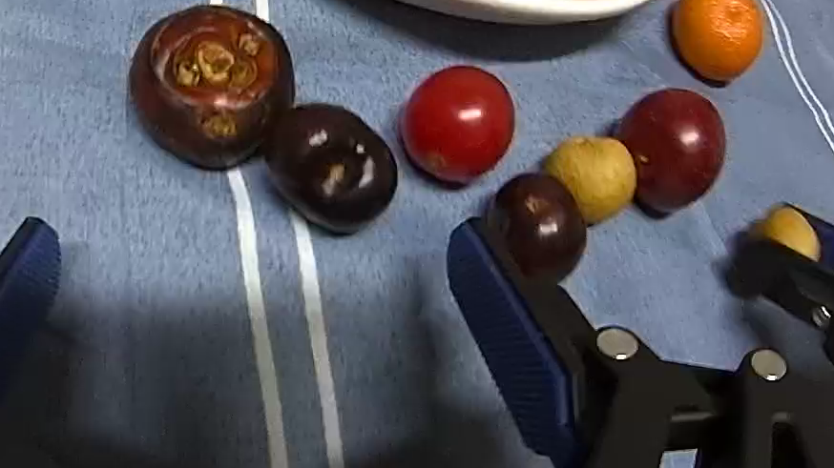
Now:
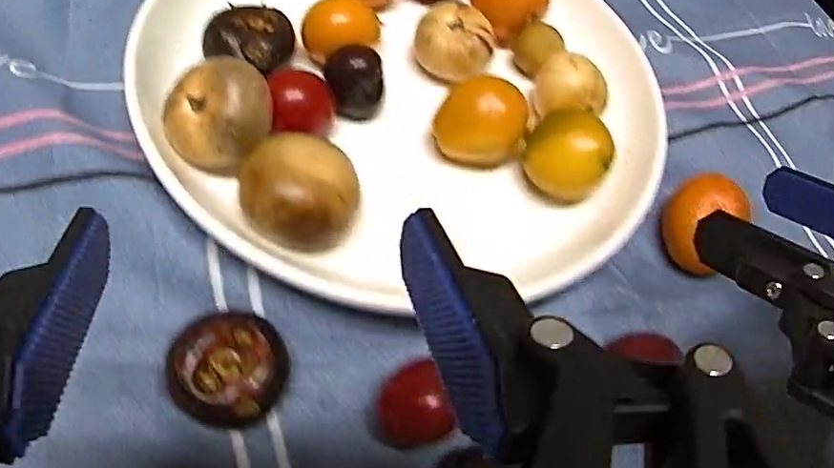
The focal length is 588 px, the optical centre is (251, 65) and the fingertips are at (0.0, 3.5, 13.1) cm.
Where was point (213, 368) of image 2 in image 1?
[201, 66]
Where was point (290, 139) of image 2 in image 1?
out of view
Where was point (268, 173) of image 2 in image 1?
out of view
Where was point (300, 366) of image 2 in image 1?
[307, 76]
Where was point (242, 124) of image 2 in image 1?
out of view
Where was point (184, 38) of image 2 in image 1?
out of view
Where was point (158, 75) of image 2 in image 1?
out of view
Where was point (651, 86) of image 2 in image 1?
out of view
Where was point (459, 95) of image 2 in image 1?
out of view
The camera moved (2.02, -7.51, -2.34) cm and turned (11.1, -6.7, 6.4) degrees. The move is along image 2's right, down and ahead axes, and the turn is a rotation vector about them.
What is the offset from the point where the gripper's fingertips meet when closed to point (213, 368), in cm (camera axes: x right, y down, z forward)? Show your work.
Match in image 1: (201, 66)
Lens distortion: too large to triangulate
Depth ≈ 16.8 cm
Right of the camera ≈ -1.2 cm
Down from the camera ≈ 9.6 cm
Offset = (right, down, depth) - fingertips = (-1.2, 9.6, 16.8) - (0.0, 3.5, 13.1) = (-1.2, 6.1, 3.7) cm
Between the fingers? no
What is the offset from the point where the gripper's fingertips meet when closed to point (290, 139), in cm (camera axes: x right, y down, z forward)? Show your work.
Match in image 1: out of view, so can't triangulate
Depth ≈ 21.5 cm
Right of the camera = (x - centre x) · depth / focal length = (290 - 251) · 21.5 / 588 = 1.4 cm
Down from the camera = (y - centre y) · depth / focal length = (139 - 65) · 21.5 / 588 = 2.7 cm
Offset = (right, down, depth) - fingertips = (1.4, 2.7, 21.5) - (0.0, 3.5, 13.1) = (1.4, -0.8, 8.4) cm
Between the fingers? no
